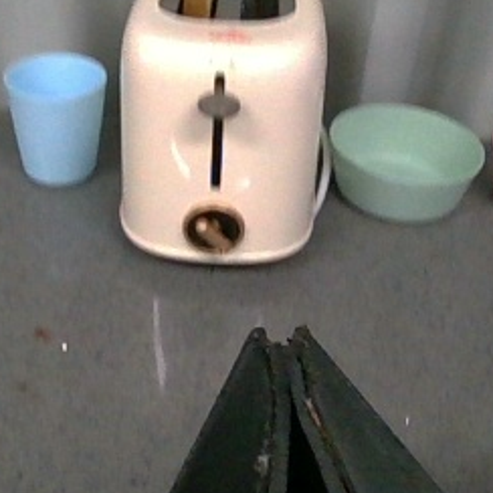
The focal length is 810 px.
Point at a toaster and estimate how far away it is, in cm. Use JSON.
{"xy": [225, 166], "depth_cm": 49.4}
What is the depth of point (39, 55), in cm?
64.2
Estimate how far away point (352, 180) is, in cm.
61.3
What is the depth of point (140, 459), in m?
0.420
